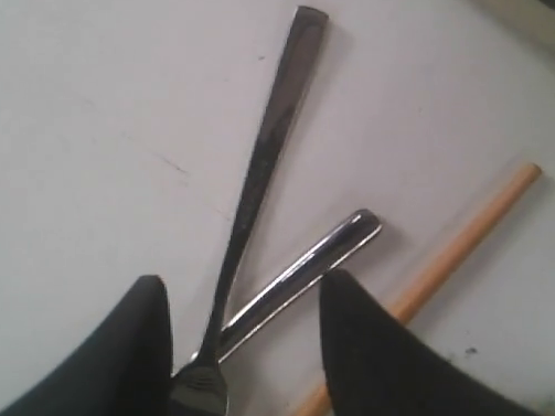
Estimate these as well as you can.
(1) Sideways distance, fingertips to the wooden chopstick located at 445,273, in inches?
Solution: 2.6 inches right
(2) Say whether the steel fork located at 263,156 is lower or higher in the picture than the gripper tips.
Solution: higher
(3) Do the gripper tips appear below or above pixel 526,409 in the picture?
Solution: above
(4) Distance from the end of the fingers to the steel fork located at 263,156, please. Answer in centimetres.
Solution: about 6.3 centimetres
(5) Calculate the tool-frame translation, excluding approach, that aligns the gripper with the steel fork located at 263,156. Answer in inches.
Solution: 0.4 inches right, 1.0 inches up
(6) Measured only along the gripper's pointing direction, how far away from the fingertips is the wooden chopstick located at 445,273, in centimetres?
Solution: about 5.2 centimetres
